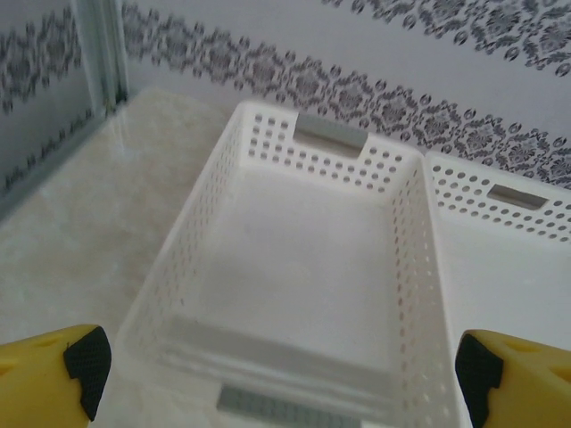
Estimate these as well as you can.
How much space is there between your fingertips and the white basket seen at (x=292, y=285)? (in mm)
roughly 242 mm
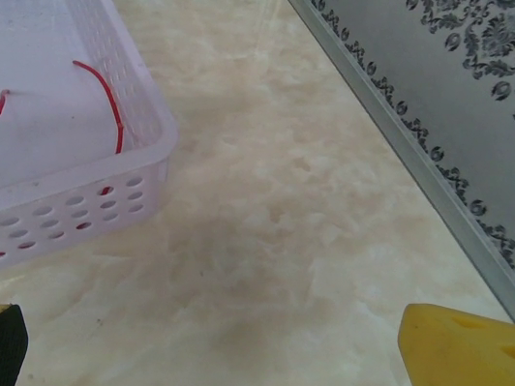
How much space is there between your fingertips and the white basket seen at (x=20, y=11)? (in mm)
roughly 344 mm
